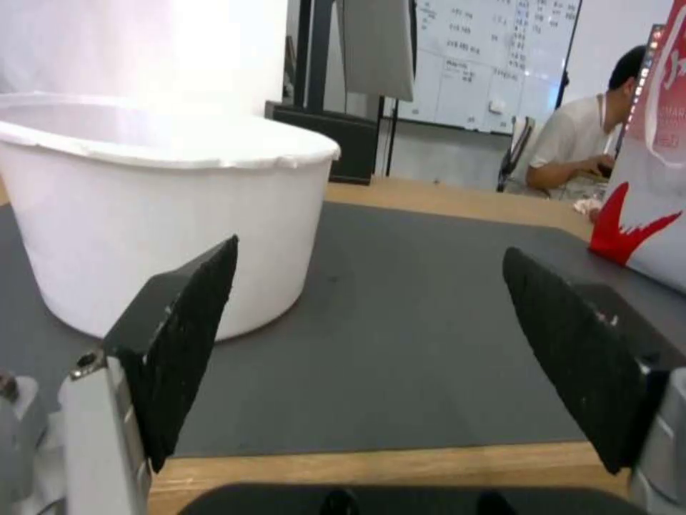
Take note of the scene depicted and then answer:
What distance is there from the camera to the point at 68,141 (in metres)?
0.17

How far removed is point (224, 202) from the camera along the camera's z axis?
20.7 centimetres

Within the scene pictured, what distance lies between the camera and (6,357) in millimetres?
202

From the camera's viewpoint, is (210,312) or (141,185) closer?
(210,312)

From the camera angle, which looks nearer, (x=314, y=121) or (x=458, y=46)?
(x=314, y=121)

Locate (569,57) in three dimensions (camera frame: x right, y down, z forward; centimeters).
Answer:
(194.9, -131.0, 298.0)

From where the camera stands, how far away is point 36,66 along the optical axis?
662 mm

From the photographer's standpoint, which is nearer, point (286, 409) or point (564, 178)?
point (286, 409)

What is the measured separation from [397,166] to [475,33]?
3.277ft

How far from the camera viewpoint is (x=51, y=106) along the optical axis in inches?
10.65

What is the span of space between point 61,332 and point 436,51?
301.7 cm

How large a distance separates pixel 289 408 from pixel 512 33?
333.4 cm

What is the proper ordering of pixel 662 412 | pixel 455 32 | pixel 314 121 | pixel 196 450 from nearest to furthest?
pixel 662 412 < pixel 196 450 < pixel 314 121 < pixel 455 32

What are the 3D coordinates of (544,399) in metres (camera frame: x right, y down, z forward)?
(0.144, 0.075, 0.248)

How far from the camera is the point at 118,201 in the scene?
0.625 feet

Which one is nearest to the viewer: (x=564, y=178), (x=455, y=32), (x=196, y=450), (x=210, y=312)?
(x=210, y=312)

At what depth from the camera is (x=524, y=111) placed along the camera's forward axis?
3072 millimetres

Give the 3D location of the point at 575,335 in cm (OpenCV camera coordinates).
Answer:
(6.2, 1.5, 9.3)

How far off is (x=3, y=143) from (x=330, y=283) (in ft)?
0.79

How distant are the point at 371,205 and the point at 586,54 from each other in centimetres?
339.2

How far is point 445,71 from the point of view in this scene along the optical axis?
285.5cm

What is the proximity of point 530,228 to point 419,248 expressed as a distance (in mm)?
299

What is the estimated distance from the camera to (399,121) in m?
2.99
